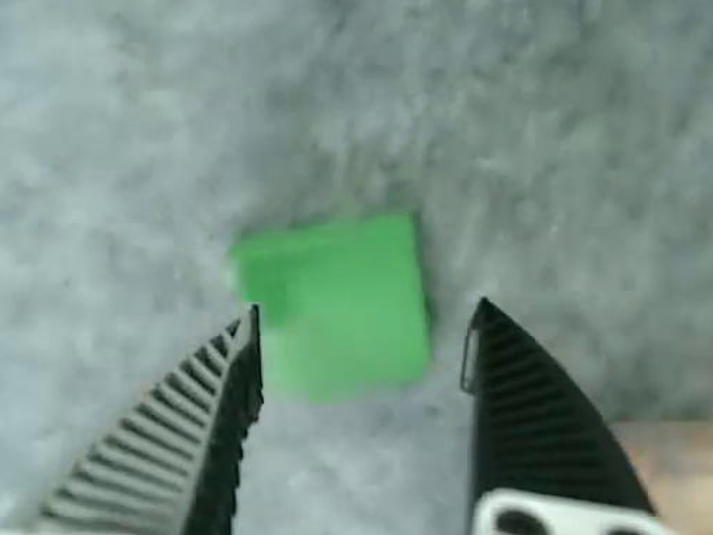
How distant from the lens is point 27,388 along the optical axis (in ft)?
0.455

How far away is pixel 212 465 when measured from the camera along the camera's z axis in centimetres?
9.1

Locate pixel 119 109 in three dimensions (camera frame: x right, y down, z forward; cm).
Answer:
(-4.4, -2.9, 11.6)

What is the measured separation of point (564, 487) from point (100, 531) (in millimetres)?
58

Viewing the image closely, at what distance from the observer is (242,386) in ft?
0.371

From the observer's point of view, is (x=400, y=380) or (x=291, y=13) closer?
(x=291, y=13)

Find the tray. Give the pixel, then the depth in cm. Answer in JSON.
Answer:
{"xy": [706, 449], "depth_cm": 15.0}

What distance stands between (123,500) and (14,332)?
0.222ft

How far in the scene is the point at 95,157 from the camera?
0.119 metres

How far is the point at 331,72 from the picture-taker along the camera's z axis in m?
0.117

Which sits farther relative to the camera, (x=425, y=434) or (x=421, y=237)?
(x=425, y=434)

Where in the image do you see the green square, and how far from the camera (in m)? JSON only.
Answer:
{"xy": [335, 304], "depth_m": 0.127}

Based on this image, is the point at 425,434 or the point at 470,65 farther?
the point at 425,434

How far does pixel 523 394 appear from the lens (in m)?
0.102

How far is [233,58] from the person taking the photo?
0.374ft

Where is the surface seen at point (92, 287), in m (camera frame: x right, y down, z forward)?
(-0.054, 0.004, 0.129)

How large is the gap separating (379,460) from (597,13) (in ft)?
0.354

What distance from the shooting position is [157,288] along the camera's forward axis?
131 mm

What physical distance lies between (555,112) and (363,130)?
0.121ft
